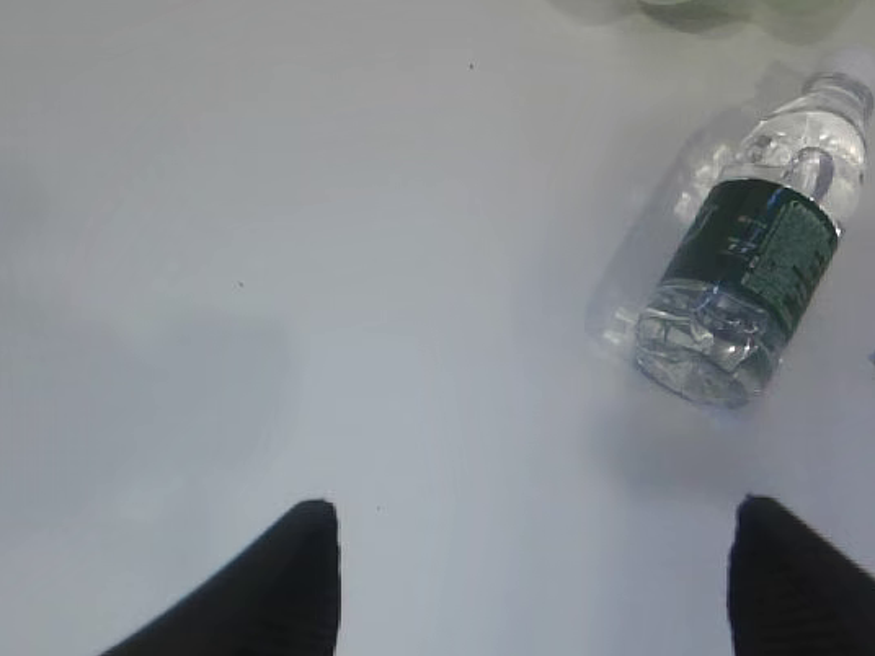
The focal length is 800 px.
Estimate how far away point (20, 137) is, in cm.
37.1
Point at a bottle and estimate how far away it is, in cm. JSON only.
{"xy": [717, 323], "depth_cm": 31.3}
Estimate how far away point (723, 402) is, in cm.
34.1
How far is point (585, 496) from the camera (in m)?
0.347
